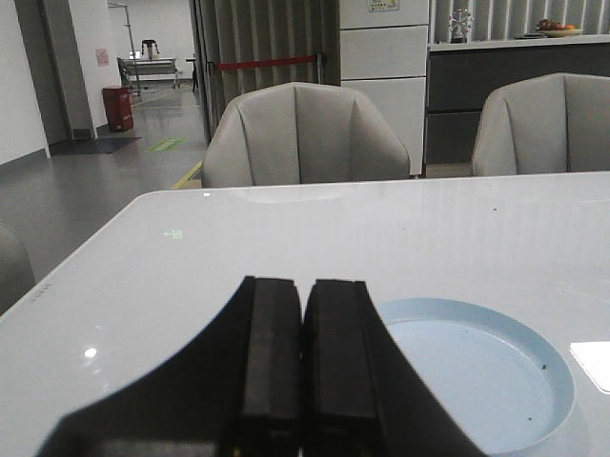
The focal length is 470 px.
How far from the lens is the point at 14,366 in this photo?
0.425 metres

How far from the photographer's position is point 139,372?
40.8cm

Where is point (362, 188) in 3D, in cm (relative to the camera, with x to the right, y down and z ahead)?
(10.7, -3.4, 87.5)

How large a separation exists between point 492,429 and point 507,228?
0.387m

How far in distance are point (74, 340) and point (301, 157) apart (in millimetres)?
812

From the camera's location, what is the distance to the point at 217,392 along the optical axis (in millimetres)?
71

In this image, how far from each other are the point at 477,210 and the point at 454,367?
1.281 feet

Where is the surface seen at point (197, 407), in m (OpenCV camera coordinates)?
(-0.016, 0.029, 0.068)

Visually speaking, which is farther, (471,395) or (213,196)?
(213,196)

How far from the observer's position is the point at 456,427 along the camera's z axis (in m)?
0.070

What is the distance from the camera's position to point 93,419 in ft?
0.206

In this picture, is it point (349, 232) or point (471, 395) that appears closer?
point (471, 395)

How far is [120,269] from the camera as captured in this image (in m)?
0.604

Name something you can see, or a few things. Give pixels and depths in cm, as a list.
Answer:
- plate (477, 370): 38.9 cm

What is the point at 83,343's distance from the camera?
1.490 ft

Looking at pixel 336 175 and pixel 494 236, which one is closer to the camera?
pixel 494 236

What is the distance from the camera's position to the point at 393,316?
46.4 centimetres

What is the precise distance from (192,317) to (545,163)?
90.2cm
